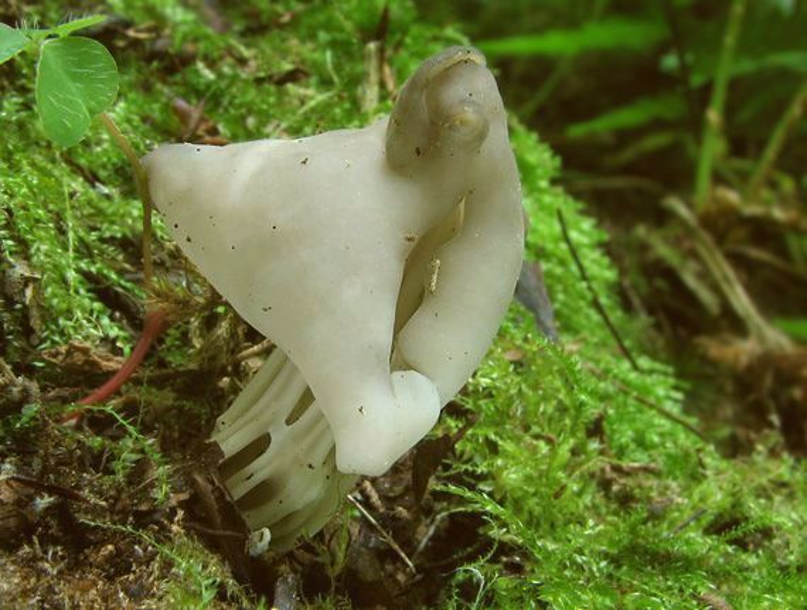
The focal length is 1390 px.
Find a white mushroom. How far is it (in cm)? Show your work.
Position in the image: (353, 282)
Edges: (255, 528), (450, 48)
Size in the image = sqrt((450 - 255)^2 + (528 - 48)^2) = 518 px
True size: about 5.4 cm
Distance = focal length * true size / size in the image = 1390 * 5.4 / 518 = 14.5 cm
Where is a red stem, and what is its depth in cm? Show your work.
Position in the image: (133, 360)
Edges: (94, 404), (164, 312)
Size in the image = sqrt((164 - 94)^2 + (404 - 312)^2) = 116 px
True size: about 1.4 cm
Distance = focal length * true size / size in the image = 1390 * 1.4 / 116 = 16.8 cm
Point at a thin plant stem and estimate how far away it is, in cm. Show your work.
Position in the image: (140, 191)
Edges: (105, 112), (150, 285)
Size in the image = sqrt((150 - 105)^2 + (285 - 112)^2) = 179 px
True size: about 2.0 cm
Distance = focal length * true size / size in the image = 1390 * 2.0 / 179 = 15.5 cm
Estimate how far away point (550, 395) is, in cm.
20.7
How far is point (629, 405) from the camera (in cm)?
22.9
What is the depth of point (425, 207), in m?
0.145
